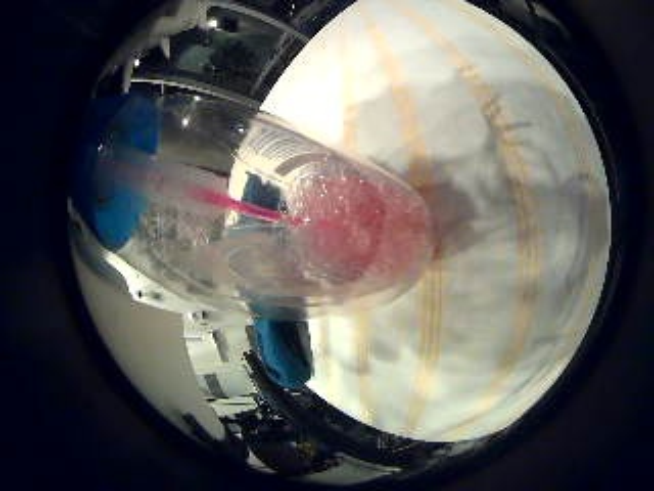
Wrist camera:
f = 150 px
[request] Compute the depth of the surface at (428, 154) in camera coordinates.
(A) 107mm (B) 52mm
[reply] (A) 107mm
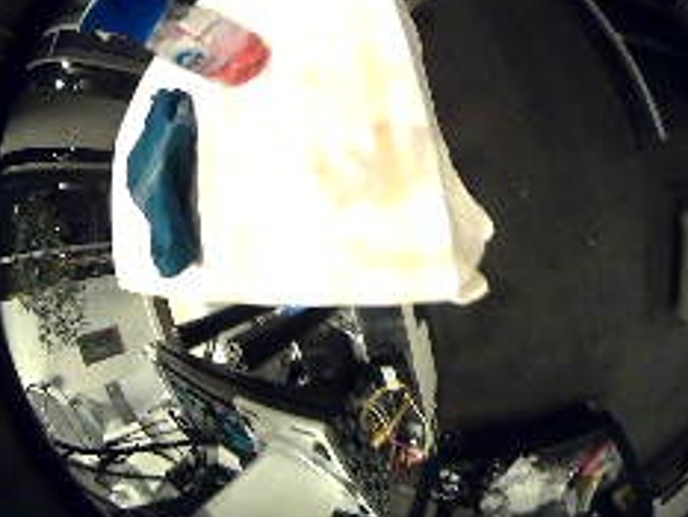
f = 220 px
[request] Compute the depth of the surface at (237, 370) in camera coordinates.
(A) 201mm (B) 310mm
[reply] (B) 310mm
